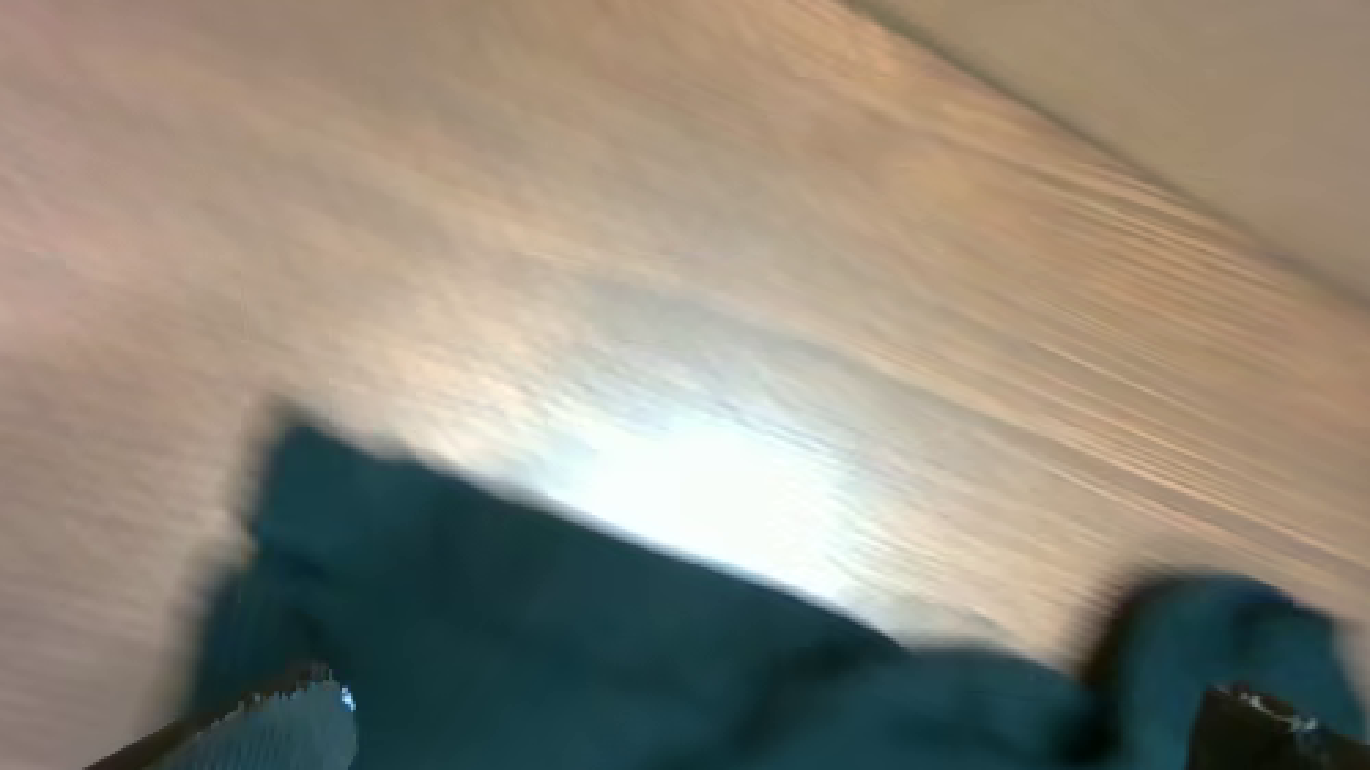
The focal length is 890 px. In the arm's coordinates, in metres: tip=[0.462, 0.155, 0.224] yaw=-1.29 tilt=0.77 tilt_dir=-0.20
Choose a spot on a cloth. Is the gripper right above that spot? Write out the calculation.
Cloth: pixel (642, 724)
Spot straight below the gripper: (486, 625)
Error right in the picture ~ 0.057 m
Error up in the picture ~ -0.035 m
Picture right, in the arm's axes = (cos(yaw), sin(yaw)) = (cos(-1.29), sin(-1.29)) = (0.277, -0.961)
Picture up, in the arm's axes = (-sin(yaw), cos(yaw)) = (0.961, 0.277)
Move = error right * picture right + error up * picture up = 0.057 * (0.277, -0.961) + (-0.035) * (0.961, 0.277) = (-0.018, -0.064) m
Target = tip + move = (0.462, 0.155) + (-0.018, -0.064) = (0.444, 0.091) m
Length of the move = sqrt((-0.018)**2 + (-0.064)**2) = 0.066 m
Lined up (within 0.02 m)? 0.066 >= 0.02, so no
